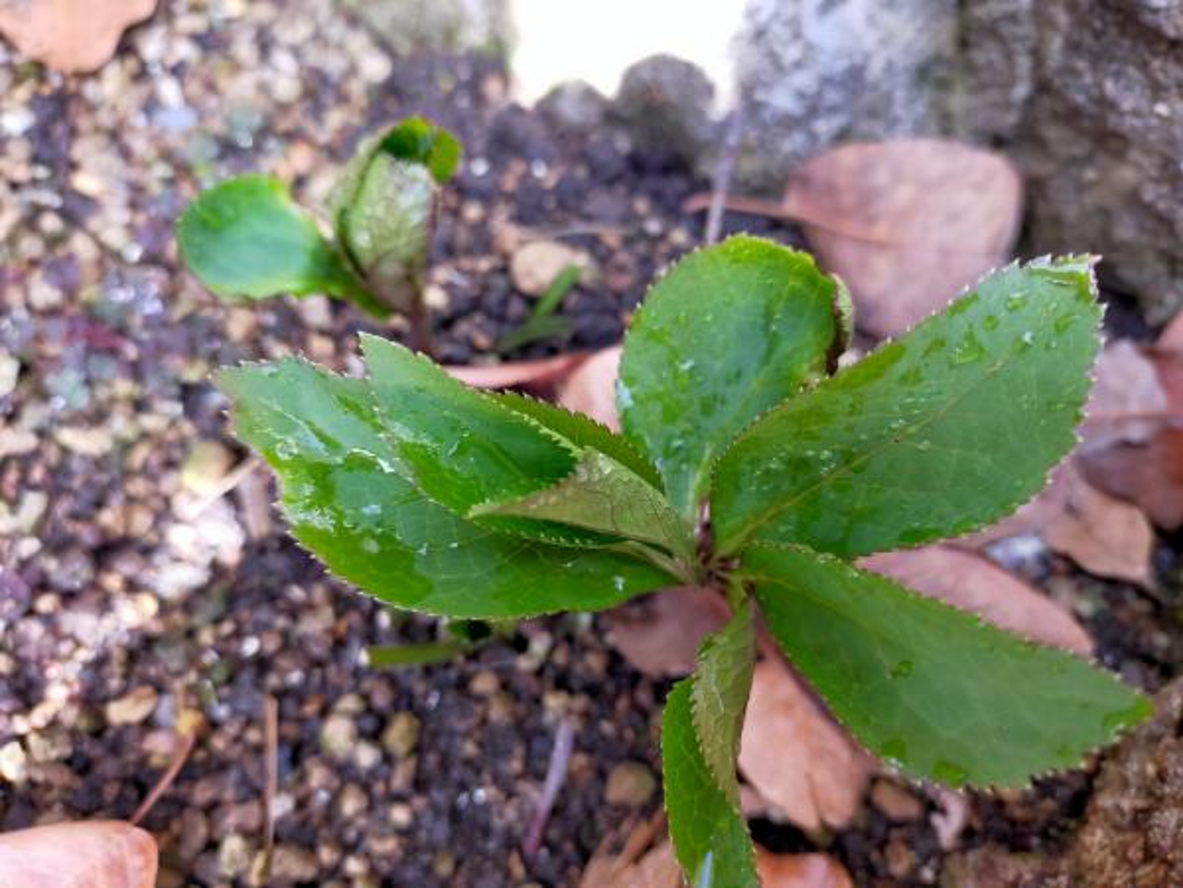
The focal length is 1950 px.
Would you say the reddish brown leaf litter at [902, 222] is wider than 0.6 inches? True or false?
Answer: true
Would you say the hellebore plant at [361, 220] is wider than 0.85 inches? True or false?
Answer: true
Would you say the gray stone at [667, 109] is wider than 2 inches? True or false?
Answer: false
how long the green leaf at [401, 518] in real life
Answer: about 2.6 inches
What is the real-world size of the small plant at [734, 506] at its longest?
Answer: about 5.6 inches
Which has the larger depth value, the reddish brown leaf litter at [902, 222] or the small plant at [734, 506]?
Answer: the reddish brown leaf litter
